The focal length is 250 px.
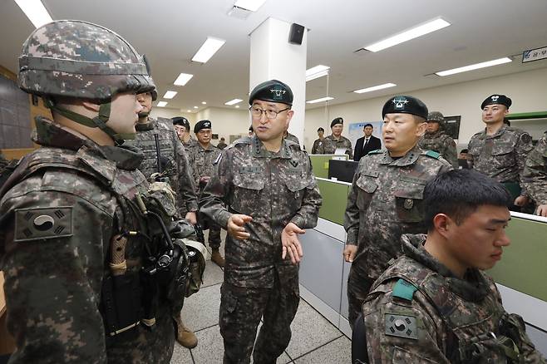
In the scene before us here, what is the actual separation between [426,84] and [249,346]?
8259mm

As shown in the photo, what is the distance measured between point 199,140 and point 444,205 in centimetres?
420

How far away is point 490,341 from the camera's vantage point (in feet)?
2.43

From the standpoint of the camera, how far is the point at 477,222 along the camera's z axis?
80 cm

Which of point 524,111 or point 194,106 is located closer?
point 524,111

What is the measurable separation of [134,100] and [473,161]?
4174 mm

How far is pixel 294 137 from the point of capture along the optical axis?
3.44 meters

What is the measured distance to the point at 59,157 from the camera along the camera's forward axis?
2.05ft

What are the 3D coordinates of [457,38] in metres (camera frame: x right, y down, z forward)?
(2.99, -2.33, 4.12)

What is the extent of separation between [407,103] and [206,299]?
2364mm

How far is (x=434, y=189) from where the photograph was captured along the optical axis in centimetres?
91

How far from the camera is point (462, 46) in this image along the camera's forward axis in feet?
14.6

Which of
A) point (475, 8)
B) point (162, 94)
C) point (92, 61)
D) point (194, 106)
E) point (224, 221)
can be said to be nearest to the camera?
point (92, 61)

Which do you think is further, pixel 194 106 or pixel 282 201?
pixel 194 106

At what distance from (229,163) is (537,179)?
2613 mm

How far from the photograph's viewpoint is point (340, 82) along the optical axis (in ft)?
23.8

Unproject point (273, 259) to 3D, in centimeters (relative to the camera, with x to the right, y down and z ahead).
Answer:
(0, 43, 139)

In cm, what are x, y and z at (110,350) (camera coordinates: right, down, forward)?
(-49, 50, 76)

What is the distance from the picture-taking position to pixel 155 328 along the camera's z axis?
2.81 ft

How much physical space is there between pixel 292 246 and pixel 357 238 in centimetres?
66

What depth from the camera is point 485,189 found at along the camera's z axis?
31.8 inches

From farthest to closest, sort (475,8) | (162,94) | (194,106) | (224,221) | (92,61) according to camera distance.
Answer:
(194,106) → (162,94) → (475,8) → (224,221) → (92,61)

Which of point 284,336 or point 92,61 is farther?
point 284,336
